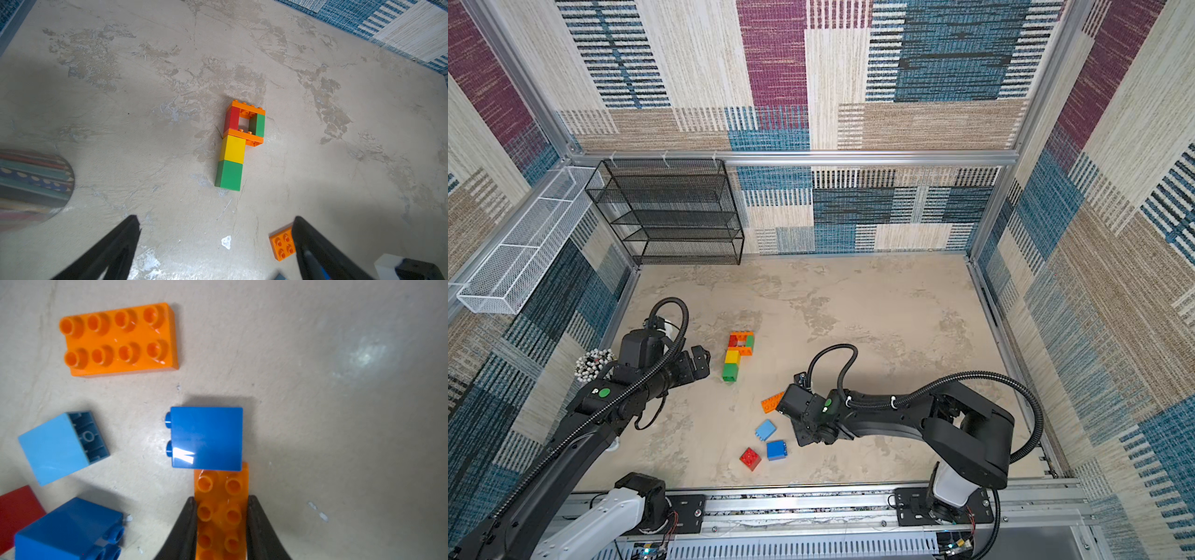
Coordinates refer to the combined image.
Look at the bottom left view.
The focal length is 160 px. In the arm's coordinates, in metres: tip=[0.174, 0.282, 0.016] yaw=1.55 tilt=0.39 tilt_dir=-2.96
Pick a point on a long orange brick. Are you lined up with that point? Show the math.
Long orange brick: at (220, 513)
Where the gripper would land: (222, 508)
Gap right in the image ≈ 0.000 m
Gap up in the image ≈ 0.002 m
Image right, in the arm's axes = (cos(yaw), sin(yaw)) = (cos(1.55), sin(1.55)) = (0.021, 1.000)
Image up, in the arm's axes = (-sin(yaw), cos(yaw)) = (-1.000, 0.021)
Move = gap right · image right + gap up · image up = 0.000 · (0.021, 1.000) + 0.002 · (-1.000, 0.021) = (-0.002, 0.000) m
Goal = tip + move = (0.174, 0.282) + (-0.002, 0.000) = (0.172, 0.282) m
Distance to move = √((-0.002)² + 0.000²) = 0.002 m
Lined up (within 0.02 m)? 0.002 < 0.02, so yes
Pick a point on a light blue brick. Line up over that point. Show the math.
Light blue brick: at (55, 447)
Where the gripper would land: (222, 508)
Gap right in the image ≈ -0.100 m
Gap up in the image ≈ 0.033 m
Image right, in the arm's axes = (cos(yaw), sin(yaw)) = (cos(1.55), sin(1.55)) = (0.021, 1.000)
Image up, in the arm's axes = (-sin(yaw), cos(yaw)) = (-1.000, 0.021)
Move = gap right · image right + gap up · image up = -0.100 · (0.021, 1.000) + 0.033 · (-1.000, 0.021) = (-0.035, -0.099) m
Goal = tip + move = (0.174, 0.282) + (-0.035, -0.099) = (0.139, 0.183) m
Distance to move = √((-0.035)² + (-0.099)²) = 0.105 m
Already lined up (within 0.02 m)? 0.105 ≥ 0.02, so no
